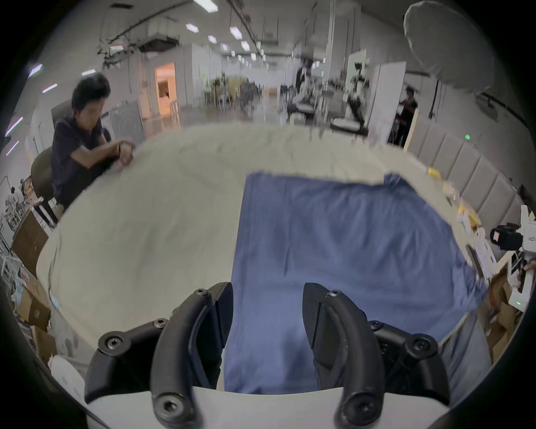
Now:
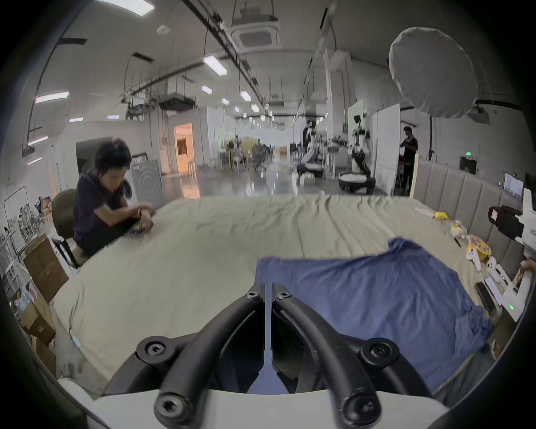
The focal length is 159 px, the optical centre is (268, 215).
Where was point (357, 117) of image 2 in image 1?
[358, 65]
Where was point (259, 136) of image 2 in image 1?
[248, 75]
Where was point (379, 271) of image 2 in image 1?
[377, 200]
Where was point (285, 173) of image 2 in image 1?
[273, 114]
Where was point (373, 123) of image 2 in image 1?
[374, 75]
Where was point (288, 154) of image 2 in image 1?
[278, 96]
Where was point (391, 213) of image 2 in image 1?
[385, 155]
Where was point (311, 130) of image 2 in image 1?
[306, 70]
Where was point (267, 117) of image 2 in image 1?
[258, 56]
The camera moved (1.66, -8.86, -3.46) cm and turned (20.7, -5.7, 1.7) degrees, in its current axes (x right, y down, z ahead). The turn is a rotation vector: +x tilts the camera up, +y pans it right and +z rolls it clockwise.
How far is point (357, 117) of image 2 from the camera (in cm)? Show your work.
In image 1: (358, 65)
Lens distortion: too large to triangulate
Depth by eye ≈ 228.8 cm
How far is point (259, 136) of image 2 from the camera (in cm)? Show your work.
In image 1: (248, 75)
Lens distortion: too large to triangulate
Depth by eye ≈ 658.3 cm
